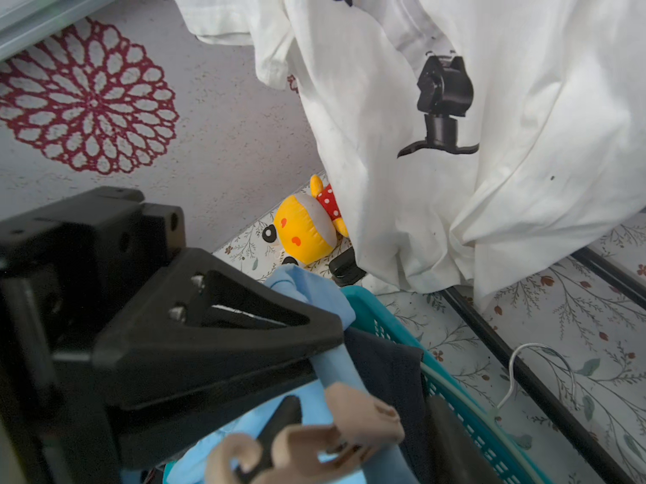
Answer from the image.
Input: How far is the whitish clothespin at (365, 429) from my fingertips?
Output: The whitish clothespin at (365, 429) is 0.3 in away.
